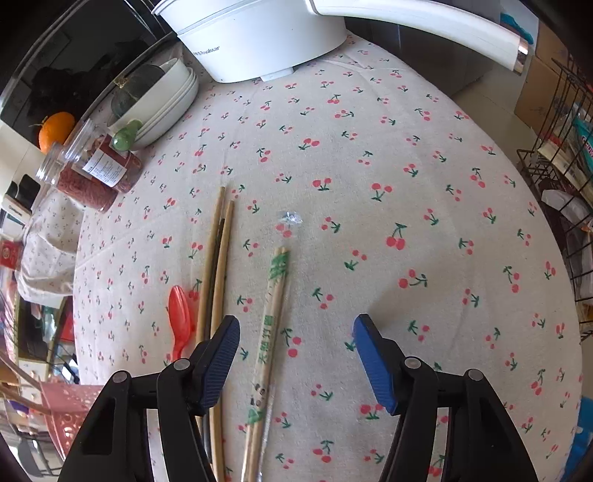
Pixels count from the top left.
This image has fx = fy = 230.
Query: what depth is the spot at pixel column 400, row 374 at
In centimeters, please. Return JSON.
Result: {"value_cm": 7.0}
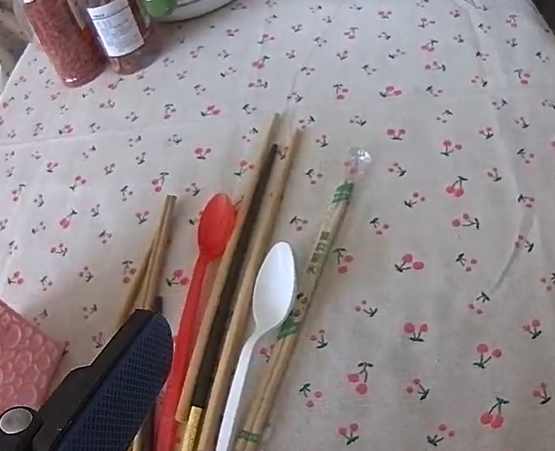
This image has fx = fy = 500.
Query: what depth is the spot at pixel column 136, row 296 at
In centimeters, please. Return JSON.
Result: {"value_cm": 33.2}
